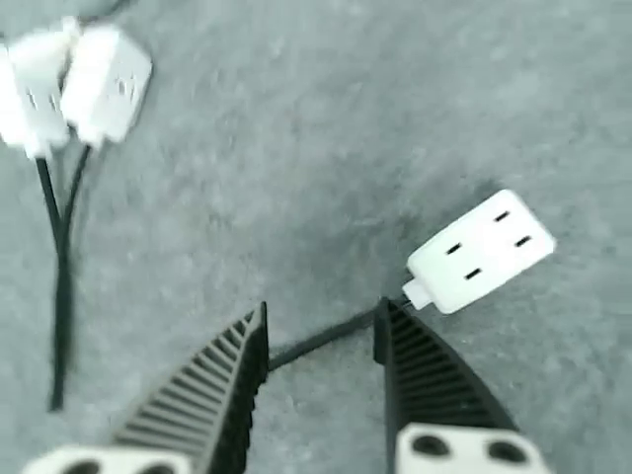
Along the viewing direction, how far away is point (517, 225)? Roughly is fine. Tell me briefly.
Answer: Looks like 7 inches.
hey which is further back, point (161, 278) or point (470, 287)
Answer in a sentence.
Answer: Point (161, 278) is further.
How far back from the lens is point (509, 202)? Roughly is fine. Answer in a sentence.
Answer: Point (509, 202) sits about 7 inches away.
How far does point (278, 374) lie from the point of view of this shot? Roughly is fine. Tell me briefly.
Answer: Looks like 8 inches.
How far away does point (472, 298) sit from the point where this was shot? Roughly is fine. Answer in a sentence.
Answer: I'd estimate 7 inches.
